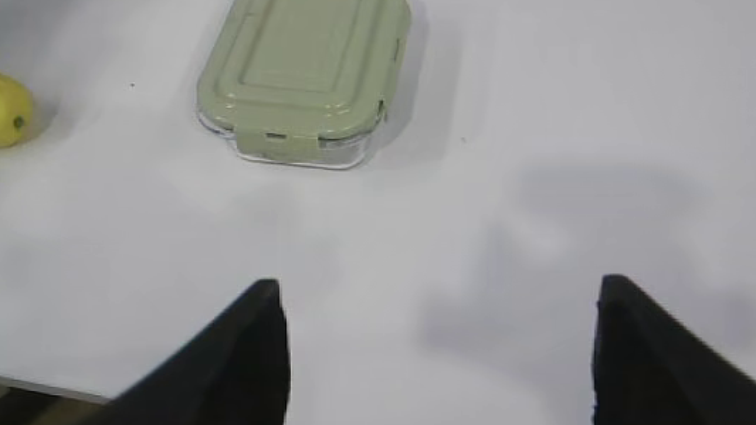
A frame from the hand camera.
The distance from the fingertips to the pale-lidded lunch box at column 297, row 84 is 28.1 cm.
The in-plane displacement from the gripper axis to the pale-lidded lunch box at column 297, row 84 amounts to 7.2 cm left and 3.6 cm down.
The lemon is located 38.2 cm from the end effector's fingertips.
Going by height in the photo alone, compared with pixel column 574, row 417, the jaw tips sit higher.
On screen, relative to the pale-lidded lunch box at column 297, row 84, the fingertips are lower.
